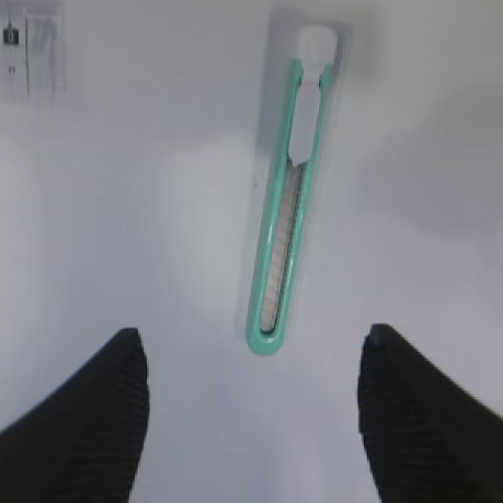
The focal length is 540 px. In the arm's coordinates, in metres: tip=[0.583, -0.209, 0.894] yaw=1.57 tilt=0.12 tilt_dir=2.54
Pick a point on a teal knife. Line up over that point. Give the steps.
Teal knife: at (282, 217)
Where the gripper would land: (229, 213)
Error right in the picture ≈ 0.021 m
Error up in the picture ≈ -0.001 m
Picture right, in the arm's axes = (cos(yaw), sin(yaw)) = (cos(1.57), sin(1.57)) = (0.001, 1.000)
Picture up, in the arm's axes = (-sin(yaw), cos(yaw)) = (-1.000, 0.001)
Move = error right × picture right + error up × picture up = 0.021 × (0.001, 1.000) + (-0.001) × (-1.000, 0.001) = (0.001, 0.021) m
Target = tip + move = (0.583, -0.209) + (0.001, 0.021) = (0.584, -0.188) m
Length of the move = √(0.001² + 0.021²) = 0.021 m
Already lined up (within 0.02 m)? 0.021 ≥ 0.02, so no
